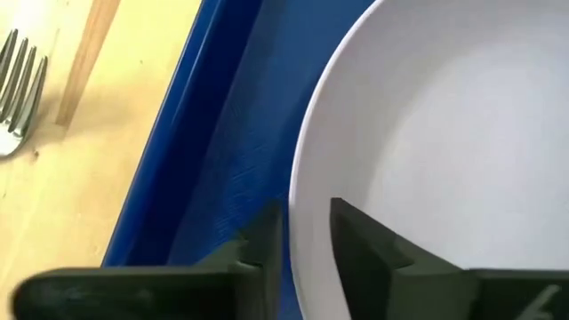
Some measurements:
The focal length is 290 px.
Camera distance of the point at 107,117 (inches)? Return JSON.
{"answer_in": 5.2}

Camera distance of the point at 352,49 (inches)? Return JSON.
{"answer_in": 4.6}

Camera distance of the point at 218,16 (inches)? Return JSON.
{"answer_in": 4.8}

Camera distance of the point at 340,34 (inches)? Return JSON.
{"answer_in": 5.6}

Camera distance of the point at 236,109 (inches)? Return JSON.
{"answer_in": 5.4}

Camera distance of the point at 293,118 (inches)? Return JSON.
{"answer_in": 5.5}

